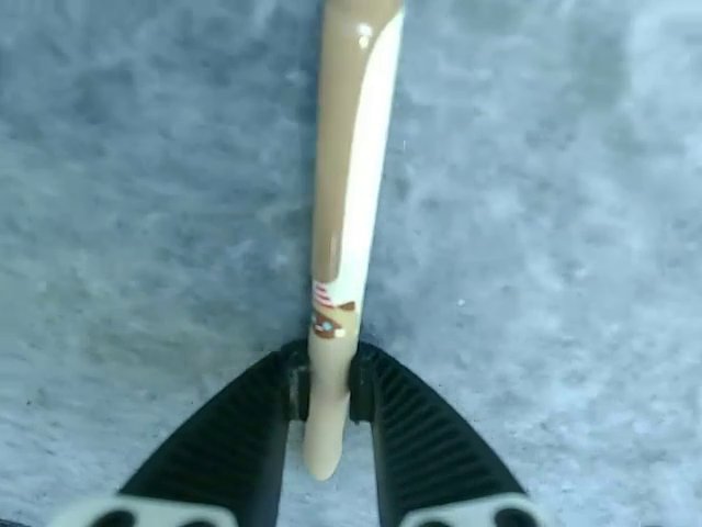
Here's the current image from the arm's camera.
**Is the camera more than 6 centimeters away from the point at x=590, y=482?**
yes

**How far is the point at x=284, y=342 from me, looking through this camera?**
11.6 centimeters

**Who's farther from the camera here, the point at x=263, y=453 or the point at x=6, y=379?**
the point at x=6, y=379

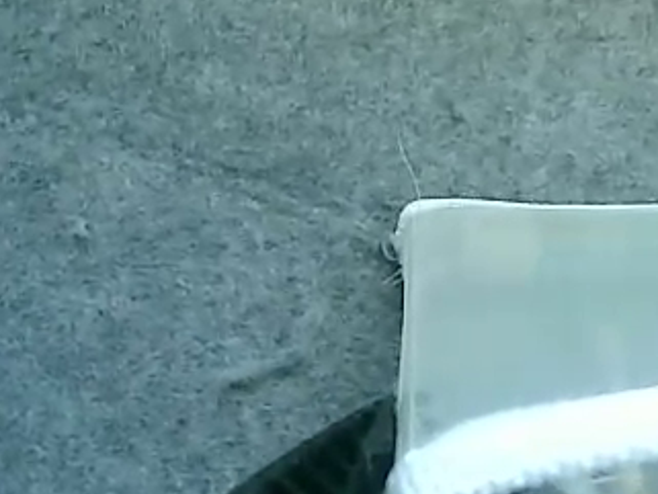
**Is the camera more than 40 centimeters away from the point at x=150, y=404?**
no

**How far is the point at x=355, y=355 from me, looking through this camera?**
29.4 centimeters

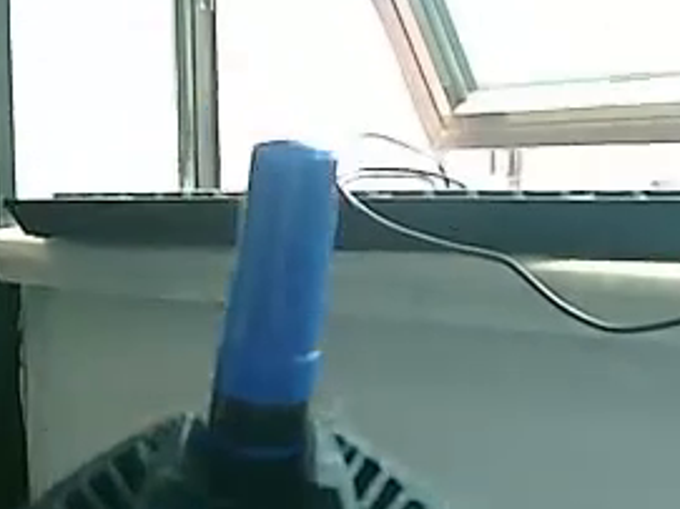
**Is the camera more than 32 centimeters away from the point at x=76, y=367?**
yes

**How far is the point at x=478, y=129 from me, looking through this camera?**
98.8 centimeters

